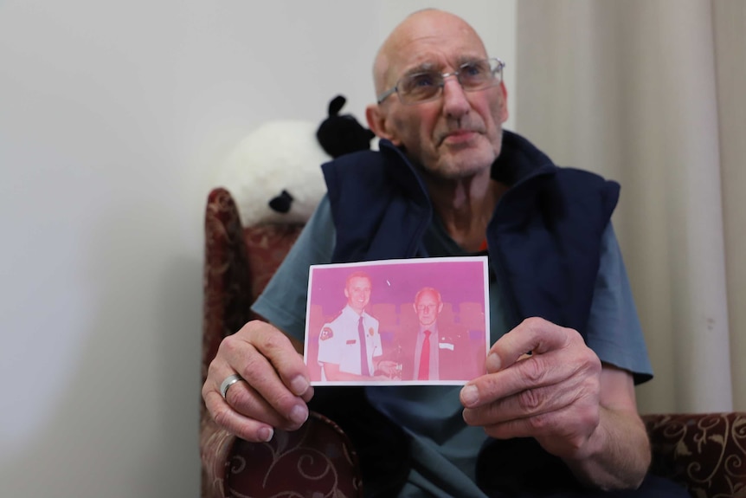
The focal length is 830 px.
Input: Along the viewing direction, how far away is the pink-toned photo? [centimetres]
Output: about 70.9 cm
Input: Please determine how far apart the pink-toned photo at (398,322) and the eyeglasses at (437,81) are. [centimetres]
Output: about 33.8 cm
Input: Calculate the distance from the navy blue vest at (515,232) to the chair backrest at (235,268). [centimetres]
Output: about 36.9 cm
Input: Which of the chair backrest and the navy blue vest is the camera farther from?
Output: the chair backrest
Input: Measured from the camera, is the eyeglasses farther than the panda plush toy?
Output: no
Input: Determine whether the spot at (525,255) is located at a distance greater than 180 cm from the camera.
Output: no
Input: Please give distance of the panda plush toy at (288,164) from the spot at (642,238). [centimetres]
Output: about 46.6 cm
Input: As seen in the photo, which lies farther from the camera: the spot at (572,96) or the spot at (21,158)?
Output: the spot at (572,96)
